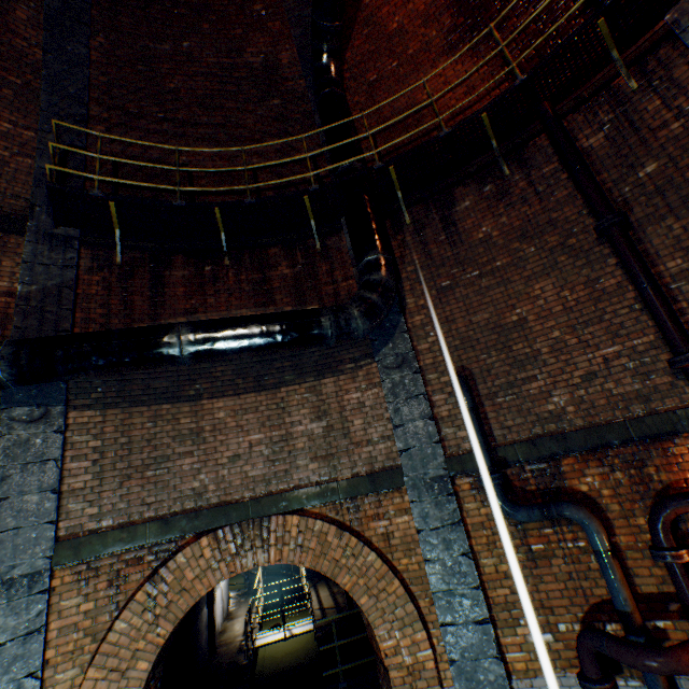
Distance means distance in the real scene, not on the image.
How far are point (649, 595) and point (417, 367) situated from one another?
396 cm

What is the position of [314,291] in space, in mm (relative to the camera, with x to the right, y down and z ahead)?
(-582, -1048, 6777)

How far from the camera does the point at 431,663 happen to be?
15.1 ft

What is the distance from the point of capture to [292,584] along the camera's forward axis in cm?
1739

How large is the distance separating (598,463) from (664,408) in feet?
3.47

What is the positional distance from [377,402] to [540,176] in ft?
15.3

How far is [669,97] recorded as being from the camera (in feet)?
15.4

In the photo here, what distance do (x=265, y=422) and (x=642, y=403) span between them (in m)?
5.44

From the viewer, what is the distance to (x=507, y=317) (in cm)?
562

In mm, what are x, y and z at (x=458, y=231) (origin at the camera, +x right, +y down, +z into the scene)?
(2093, -2073, 6348)

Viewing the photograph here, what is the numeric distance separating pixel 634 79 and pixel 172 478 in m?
9.04

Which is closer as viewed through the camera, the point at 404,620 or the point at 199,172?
the point at 404,620

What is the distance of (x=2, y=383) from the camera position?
4172 millimetres

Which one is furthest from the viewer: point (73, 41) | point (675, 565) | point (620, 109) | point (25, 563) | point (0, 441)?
point (73, 41)

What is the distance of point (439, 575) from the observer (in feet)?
15.8

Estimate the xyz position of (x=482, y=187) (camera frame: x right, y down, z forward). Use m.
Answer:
(2.53, -2.86, 6.30)

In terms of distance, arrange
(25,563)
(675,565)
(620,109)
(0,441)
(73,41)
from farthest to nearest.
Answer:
(73,41), (620,109), (0,441), (25,563), (675,565)

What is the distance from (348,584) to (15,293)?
6.72m

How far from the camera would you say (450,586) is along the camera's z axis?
187 inches

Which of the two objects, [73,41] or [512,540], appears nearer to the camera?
[512,540]

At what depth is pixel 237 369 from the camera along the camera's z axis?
614 cm

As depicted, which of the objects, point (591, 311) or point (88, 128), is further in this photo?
point (88, 128)

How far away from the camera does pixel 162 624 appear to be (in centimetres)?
458
